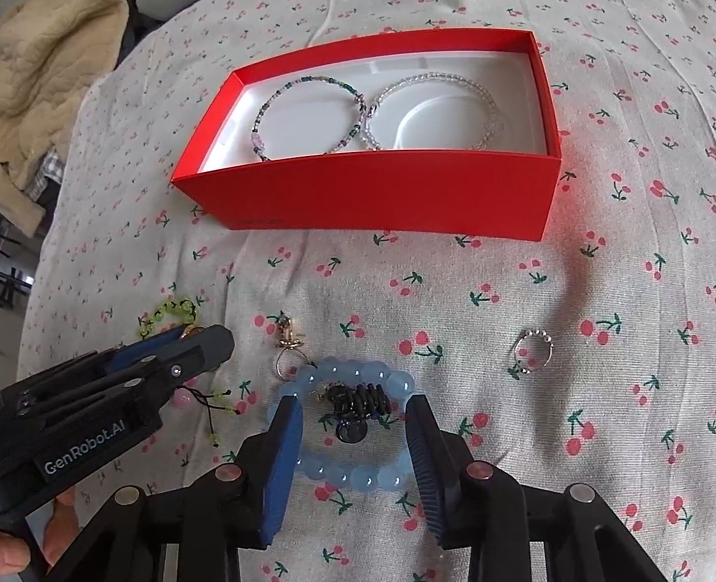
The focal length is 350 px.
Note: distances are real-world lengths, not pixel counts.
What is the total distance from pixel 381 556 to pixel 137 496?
9.9 centimetres

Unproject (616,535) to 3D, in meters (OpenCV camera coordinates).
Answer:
(0.054, 0.049, 0.043)

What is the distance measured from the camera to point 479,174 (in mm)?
113

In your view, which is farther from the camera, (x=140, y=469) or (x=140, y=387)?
(x=140, y=469)

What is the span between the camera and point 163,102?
12.65 inches

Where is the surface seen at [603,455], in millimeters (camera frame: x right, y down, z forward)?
(94, 60, 97)

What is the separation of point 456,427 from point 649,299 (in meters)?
0.101

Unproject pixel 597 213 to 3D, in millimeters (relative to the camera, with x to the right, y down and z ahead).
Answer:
(110, -38, 131)

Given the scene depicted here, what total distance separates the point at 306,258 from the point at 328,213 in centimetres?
2.8

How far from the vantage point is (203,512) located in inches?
2.35

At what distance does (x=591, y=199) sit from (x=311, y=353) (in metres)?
0.154

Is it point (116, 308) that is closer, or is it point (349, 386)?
point (349, 386)

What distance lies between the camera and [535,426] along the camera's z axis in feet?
0.374

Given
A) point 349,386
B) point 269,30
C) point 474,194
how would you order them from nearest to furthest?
point 474,194 < point 349,386 < point 269,30

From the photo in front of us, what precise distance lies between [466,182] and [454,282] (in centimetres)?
4.5

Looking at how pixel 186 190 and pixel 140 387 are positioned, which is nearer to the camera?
pixel 140 387

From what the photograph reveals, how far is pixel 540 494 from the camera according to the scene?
0.063 m

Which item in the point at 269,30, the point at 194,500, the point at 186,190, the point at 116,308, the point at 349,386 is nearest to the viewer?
the point at 194,500

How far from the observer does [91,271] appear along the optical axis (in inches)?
10.26

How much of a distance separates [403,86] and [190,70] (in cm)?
33.1

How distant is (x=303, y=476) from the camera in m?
0.136

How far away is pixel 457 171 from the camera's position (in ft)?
0.378

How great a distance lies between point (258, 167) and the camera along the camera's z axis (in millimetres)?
137
